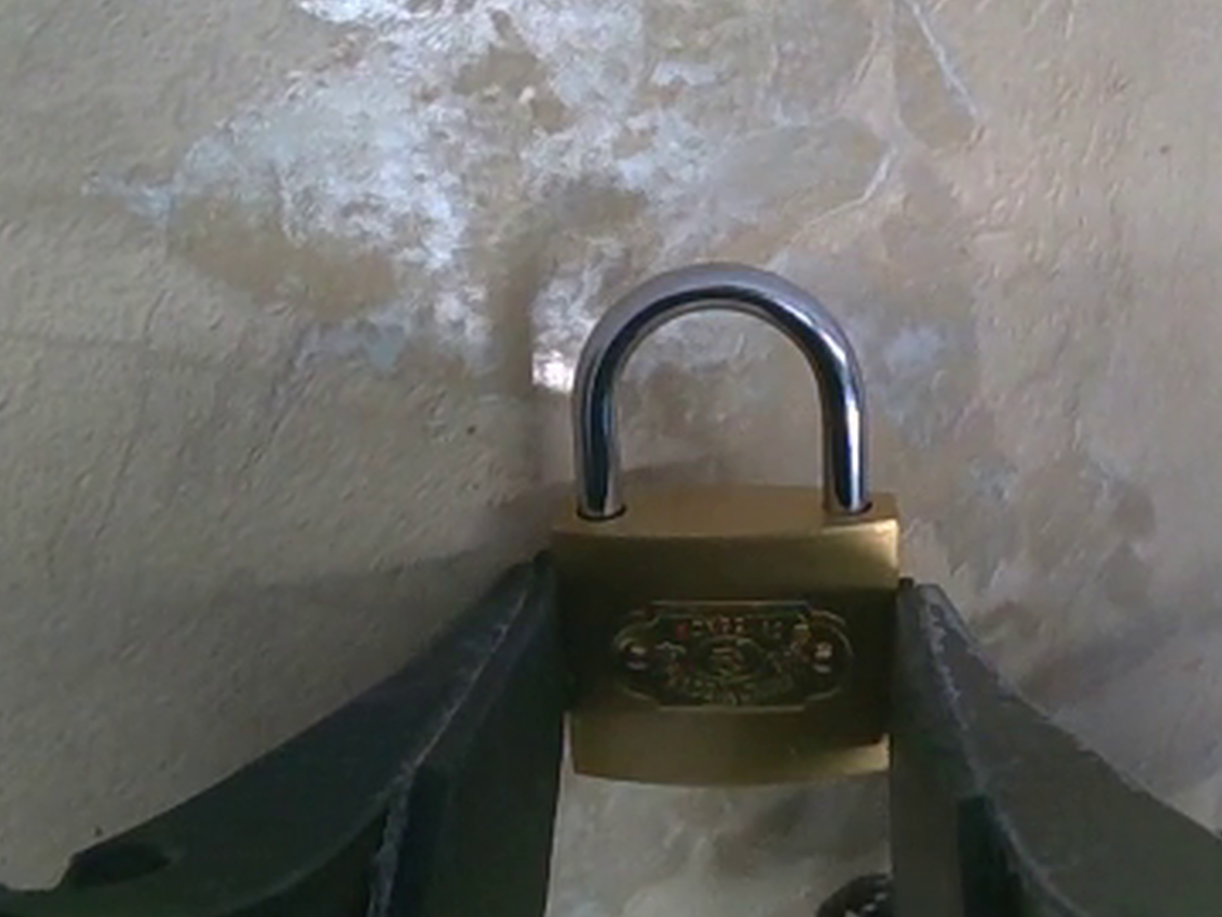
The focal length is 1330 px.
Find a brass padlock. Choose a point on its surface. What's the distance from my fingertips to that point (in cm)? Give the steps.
Where the fingertips would meet: pixel (725, 610), depth ≈ 14.8 cm
Brass padlock: pixel (728, 616), depth ≈ 14.0 cm
Forward = object depth − fingertip depth = 14.0 − 14.8 = -0.8 cm
Right of the fingertips ≈ 0.1 cm
Down from the fingertips ≈ -0.1 cm
Total distance = √(forward² + right² + down²) = √((-0.8)² + 0.1² + (-0.1)²) = 0.8 cm
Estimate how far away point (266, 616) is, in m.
0.134
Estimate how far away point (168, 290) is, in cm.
12.0
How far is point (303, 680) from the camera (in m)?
0.138
